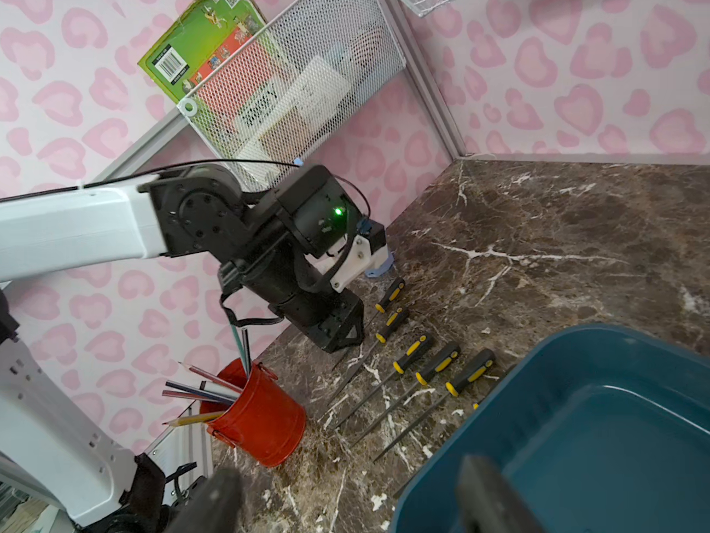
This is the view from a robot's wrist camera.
(1) Lateral shift needed to align the end effector with the red cup at column 262, row 421, in cm? Return JSON. Use signs: + is right.
Solution: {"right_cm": -10.7}
(2) How far in the gripper's pointing direction does the storage box at column 643, row 459 lie beyond the fingertips, in cm? Return JSON.
Solution: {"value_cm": 12.7}
(3) Tell me if the storage box at column 643, row 459 is further right than the fingers. Return JSON.
Solution: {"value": true}
